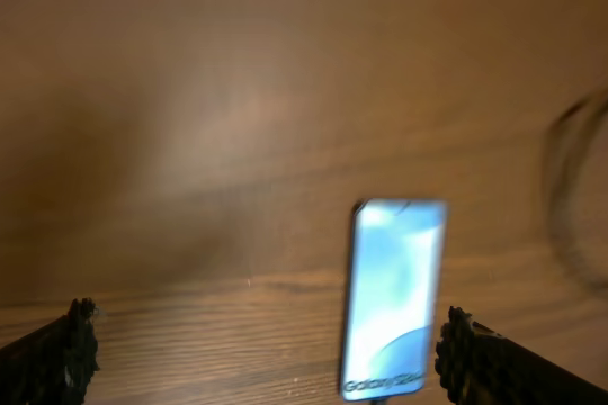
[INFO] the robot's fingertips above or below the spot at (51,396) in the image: above
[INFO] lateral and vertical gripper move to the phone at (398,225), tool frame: 9.6 centimeters right, 6.6 centimeters down
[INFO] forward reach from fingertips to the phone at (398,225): 17.3 centimeters
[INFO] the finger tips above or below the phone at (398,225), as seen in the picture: below
